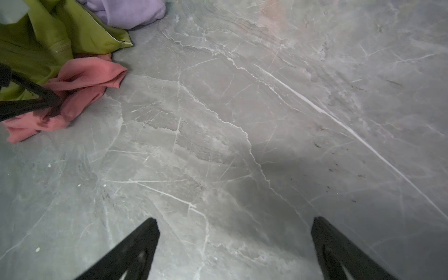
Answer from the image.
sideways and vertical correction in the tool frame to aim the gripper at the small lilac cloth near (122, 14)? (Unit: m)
left by 0.204 m, then up by 0.144 m
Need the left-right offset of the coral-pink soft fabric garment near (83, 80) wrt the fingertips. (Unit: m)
left by 0.240 m
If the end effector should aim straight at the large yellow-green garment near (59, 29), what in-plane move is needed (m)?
left by 0.281 m, then up by 0.116 m
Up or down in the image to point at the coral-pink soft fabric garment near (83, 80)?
up
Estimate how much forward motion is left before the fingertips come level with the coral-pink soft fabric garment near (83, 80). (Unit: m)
around 0.202 m
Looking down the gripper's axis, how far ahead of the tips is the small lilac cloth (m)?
around 0.294 m
